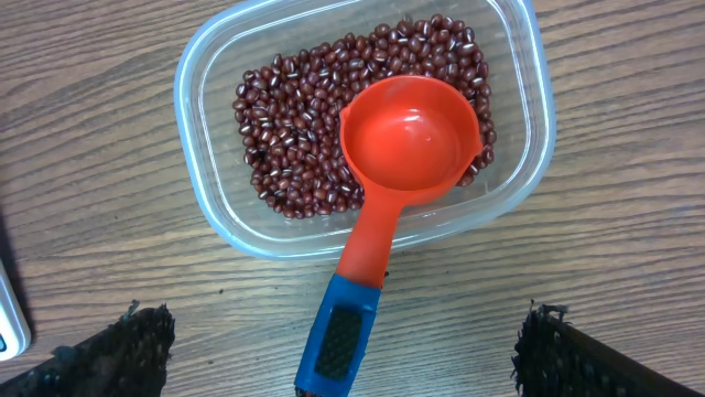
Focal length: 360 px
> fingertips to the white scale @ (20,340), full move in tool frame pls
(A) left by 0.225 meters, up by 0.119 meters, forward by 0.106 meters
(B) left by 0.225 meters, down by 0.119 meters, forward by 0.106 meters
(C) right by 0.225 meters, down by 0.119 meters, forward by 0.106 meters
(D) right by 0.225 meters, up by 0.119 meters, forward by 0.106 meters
B
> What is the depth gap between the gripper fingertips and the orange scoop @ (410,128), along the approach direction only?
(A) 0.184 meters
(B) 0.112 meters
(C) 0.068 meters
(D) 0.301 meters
B
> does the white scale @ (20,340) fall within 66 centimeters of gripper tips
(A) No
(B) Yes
B
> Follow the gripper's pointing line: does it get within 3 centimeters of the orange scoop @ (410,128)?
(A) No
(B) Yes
A
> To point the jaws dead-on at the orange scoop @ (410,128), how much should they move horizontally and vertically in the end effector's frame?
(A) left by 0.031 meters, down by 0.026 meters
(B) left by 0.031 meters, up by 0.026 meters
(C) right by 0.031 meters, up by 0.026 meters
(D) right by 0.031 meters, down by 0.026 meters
C
